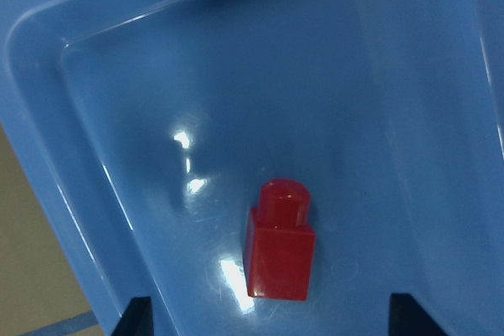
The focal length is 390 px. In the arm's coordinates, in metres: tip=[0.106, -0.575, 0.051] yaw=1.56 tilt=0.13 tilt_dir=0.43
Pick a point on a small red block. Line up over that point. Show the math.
Small red block: at (281, 240)
Spot straight below the gripper: (260, 271)
Gap right in the image ≈ 0.010 m
Gap up in the image ≈ 0.016 m
Image right, in the arm's axes = (cos(yaw), sin(yaw)) = (cos(1.56), sin(1.56)) = (0.011, 1.000)
Image up, in the arm's axes = (-sin(yaw), cos(yaw)) = (-1.000, 0.011)
Move = gap right × image right + gap up × image up = 0.010 × (0.011, 1.000) + 0.016 × (-1.000, 0.011) = (-0.016, 0.010) m
Goal = tip + move = (0.106, -0.575) + (-0.016, 0.010) = (0.090, -0.565) m
Distance to move = √((-0.016)² + 0.010²) = 0.019 m
Lined up to begin with (within 0.02 m)? 0.019 < 0.02, so yes
